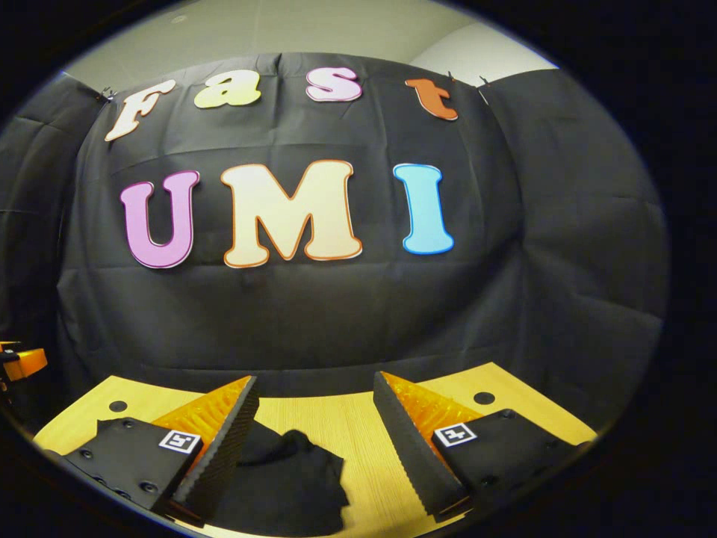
Relative to the camera, the wooden table at (344, 426) sits at a depth of 15 inches.
Between the point at (111, 360) and the wooden table at (344, 426), the distance is 34 inches.
Seen from the camera, the point at (414, 129) lies further off than the point at (243, 285) by about 4 inches.
From the lens, the point at (111, 360) is about 19 inches away.
The camera sees the point at (101, 321) at a depth of 18 inches.
From where the picture was taken, the point at (223, 177) is about 22 inches away.
In this image, the depth of the point at (246, 178) is roughly 22 inches.
From the viewpoint of this photo, the point at (174, 244) is 21 inches away.
